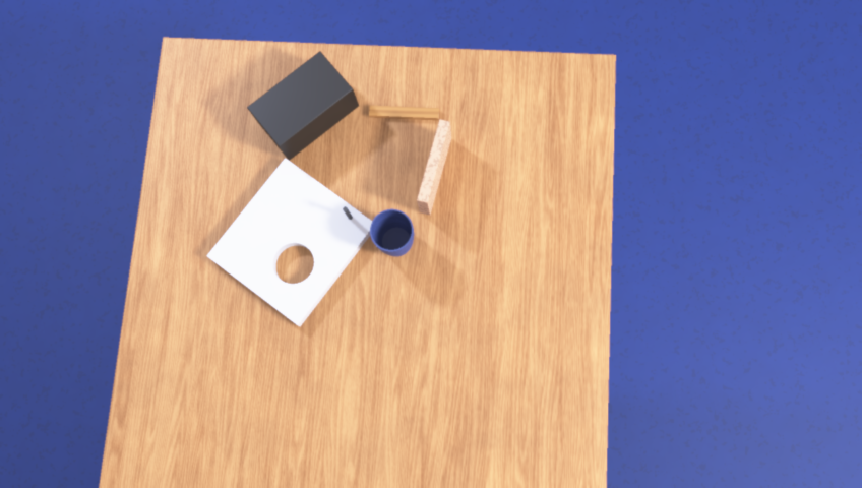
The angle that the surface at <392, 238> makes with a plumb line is 90°.
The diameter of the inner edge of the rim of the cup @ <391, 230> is 44 millimeters.
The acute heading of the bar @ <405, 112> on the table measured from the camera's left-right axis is 4°.
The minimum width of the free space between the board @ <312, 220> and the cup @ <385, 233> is 9 millimeters.
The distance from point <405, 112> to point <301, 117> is 124 millimeters.
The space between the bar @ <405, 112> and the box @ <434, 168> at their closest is 20 millimeters.
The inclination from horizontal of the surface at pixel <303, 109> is 0°.
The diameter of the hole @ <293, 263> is 48 millimeters.
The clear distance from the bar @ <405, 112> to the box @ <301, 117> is 13 millimeters.
